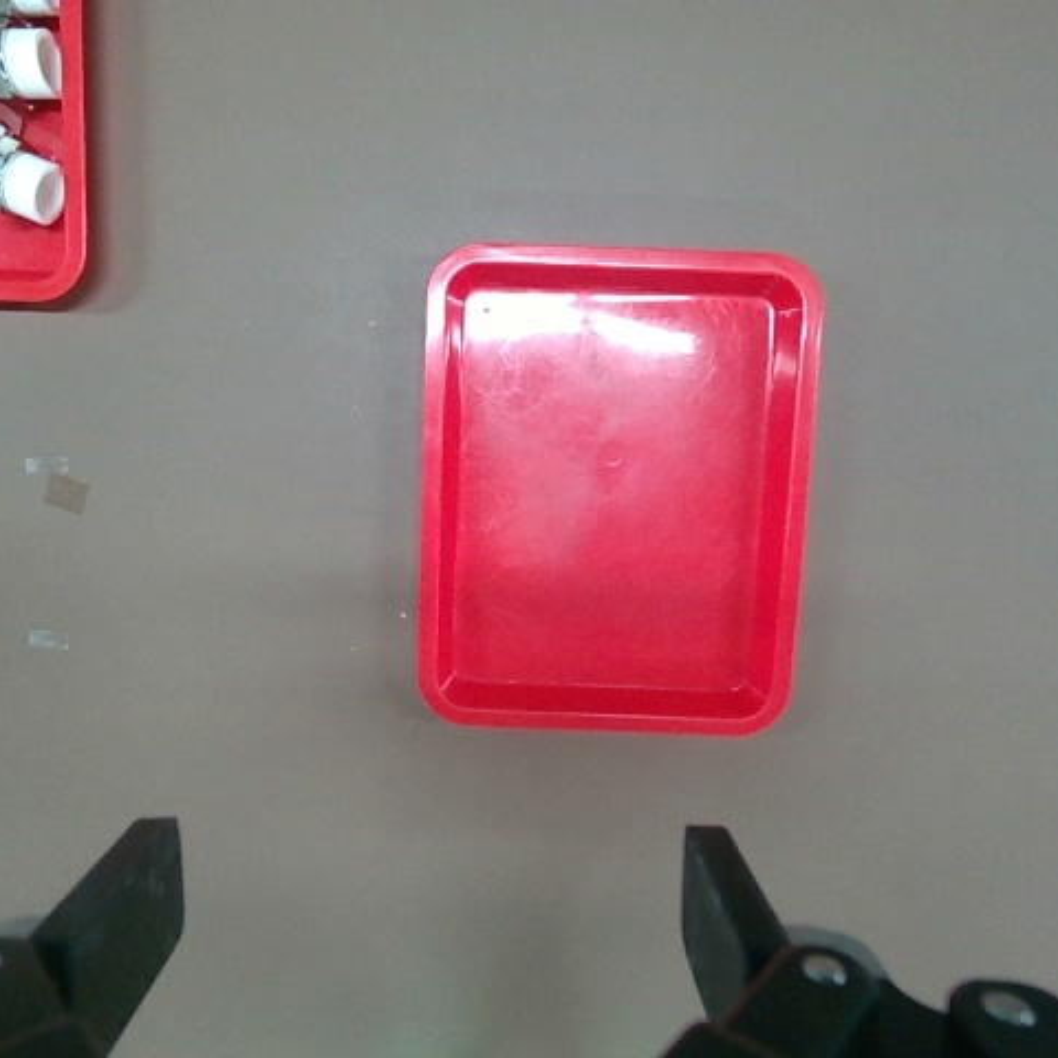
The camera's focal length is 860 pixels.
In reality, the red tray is 26.1 cm wide.
